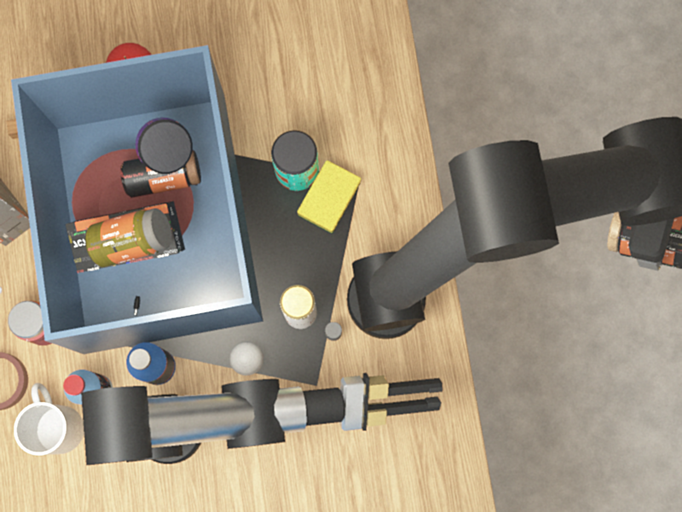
The can near (164, 145) sits 1.55 meters from the camera.
The distance between the lens and the cylinder near (333, 331) is 1.62 meters.
In this image, the depth of pixel (393, 218) is roughly 1.70 meters.
The distance between the lens and the jar near (155, 182) is 1.60 meters.
Measured from the camera, pixel (666, 21) is 2.56 meters away.
